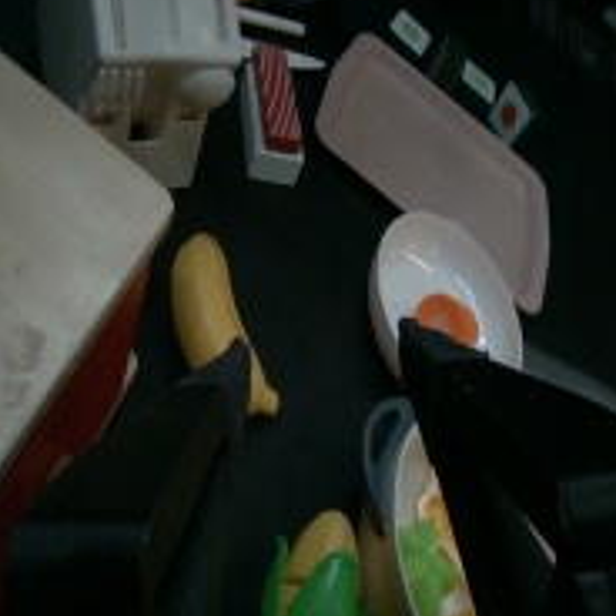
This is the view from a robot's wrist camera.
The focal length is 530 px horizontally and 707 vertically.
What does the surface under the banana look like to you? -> The banana is lying on a dark, nearly black, plain surface.
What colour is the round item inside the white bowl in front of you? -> The round item in the bowl is orange.
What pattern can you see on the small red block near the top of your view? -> It has pale diagonal stripes across it.
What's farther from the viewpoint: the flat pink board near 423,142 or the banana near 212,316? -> the flat pink board
